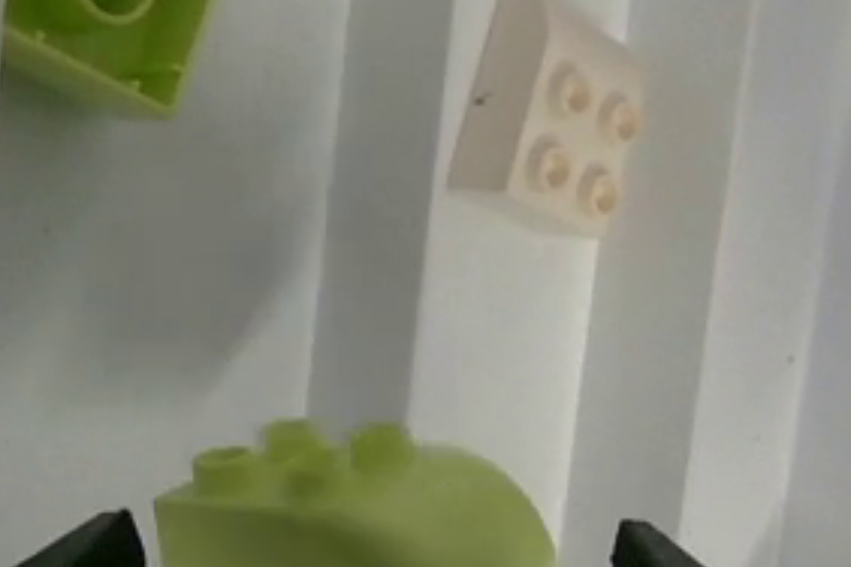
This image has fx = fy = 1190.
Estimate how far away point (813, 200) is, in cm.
33.8
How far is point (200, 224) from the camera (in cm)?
21.7
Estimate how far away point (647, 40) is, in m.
0.268
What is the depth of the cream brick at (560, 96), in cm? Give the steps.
Physical span: about 4.5 cm
Edge pixels: (525, 220), (583, 17)
Apparent span = sqrt((583 - 525)^2 + (220 - 17)^2) = 211 px
Depth = focal length * physical span / apparent span = 1190 * 4.5 / 211 = 25.4 cm
